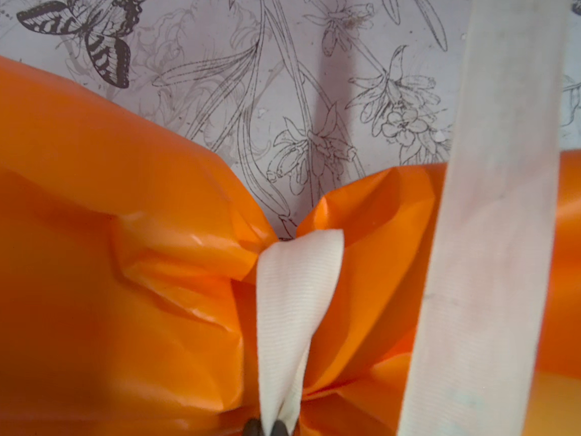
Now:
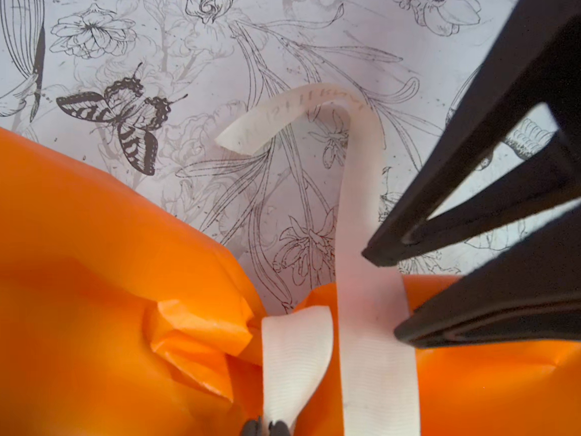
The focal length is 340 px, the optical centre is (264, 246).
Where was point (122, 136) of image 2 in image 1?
[91, 47]
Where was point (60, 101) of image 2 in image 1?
[21, 16]
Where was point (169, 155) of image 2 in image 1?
[143, 62]
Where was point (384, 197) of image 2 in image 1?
[398, 82]
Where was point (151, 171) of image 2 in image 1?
[125, 83]
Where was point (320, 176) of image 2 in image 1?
[319, 66]
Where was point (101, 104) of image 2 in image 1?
[65, 14]
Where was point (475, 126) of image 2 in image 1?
moved
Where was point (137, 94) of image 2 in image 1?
out of view
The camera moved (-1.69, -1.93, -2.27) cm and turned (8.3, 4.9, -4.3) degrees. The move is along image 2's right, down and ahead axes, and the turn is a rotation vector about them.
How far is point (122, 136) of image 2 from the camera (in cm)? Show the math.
Same point in image 1: (91, 47)
Lens distortion: small, but non-square pixels can throw off triangulation
Estimated depth ≈ 23.0 cm
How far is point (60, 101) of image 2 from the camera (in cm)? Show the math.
Same point in image 1: (21, 16)
Lens distortion: small, but non-square pixels can throw off triangulation
Estimated depth ≈ 23.8 cm
